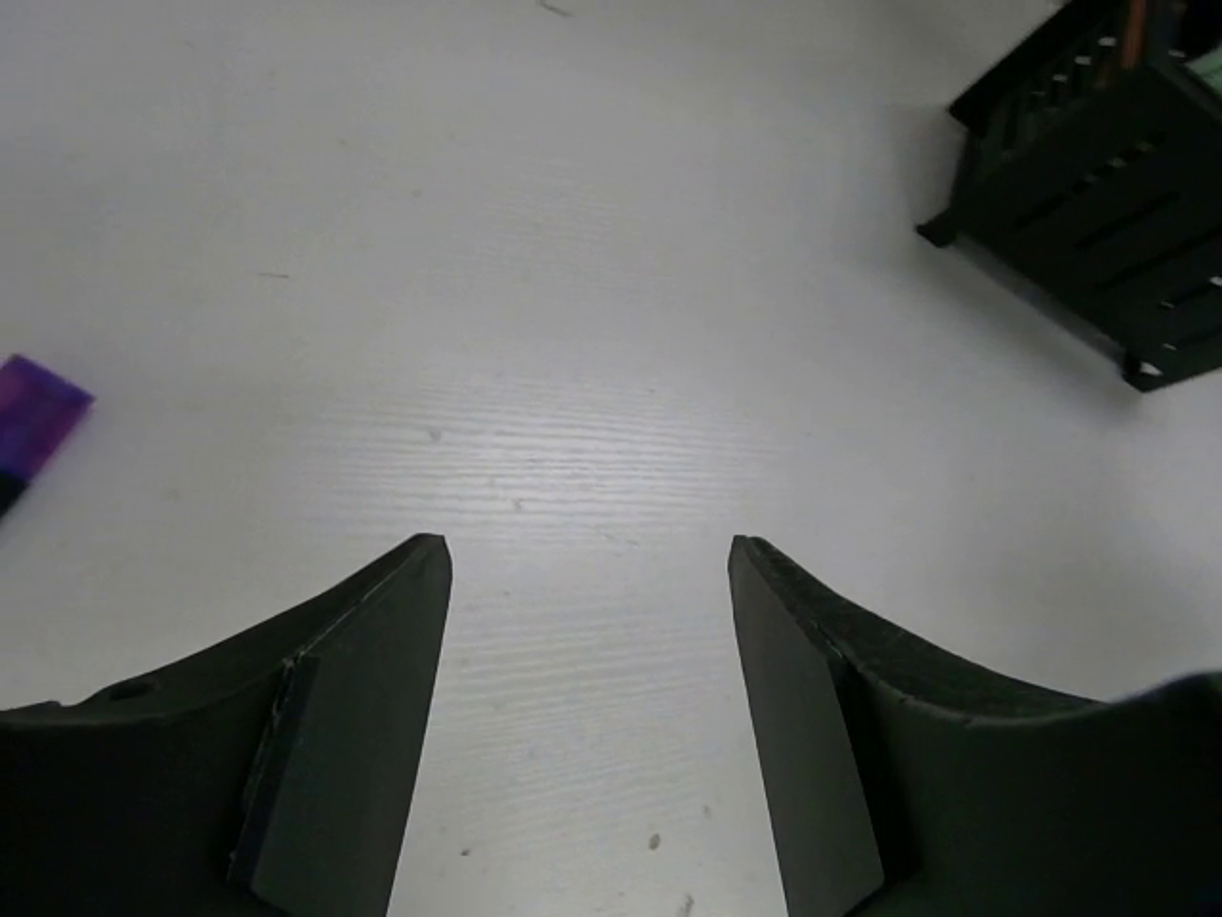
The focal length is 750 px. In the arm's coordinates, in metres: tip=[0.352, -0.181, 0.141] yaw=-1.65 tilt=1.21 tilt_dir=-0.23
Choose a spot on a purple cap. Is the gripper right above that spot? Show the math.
Purple cap: at (44, 405)
Going straight down, the gripper lands at: (466, 614)
Offset right in the picture ≈ -0.134 m
Offset up in the picture ≈ 0.056 m
Picture right, in the arm's axes = (cos(yaw), sin(yaw)) = (cos(-1.65), sin(-1.65)) = (-0.079, -0.997)
Picture up, in the arm's axes = (-sin(yaw), cos(yaw)) = (0.997, -0.079)
Move = offset right · picture right + offset up · picture up = -0.134 · (-0.079, -0.997) + 0.056 · (0.997, -0.079) = (0.066, 0.129) m
Goal = tip + move = (0.352, -0.181) + (0.066, 0.129) = (0.418, -0.052) m
Length of the move = √(0.066² + 0.129²) = 0.145 m
Lined up (within 0.02 m)? 0.145 ≥ 0.02, so no
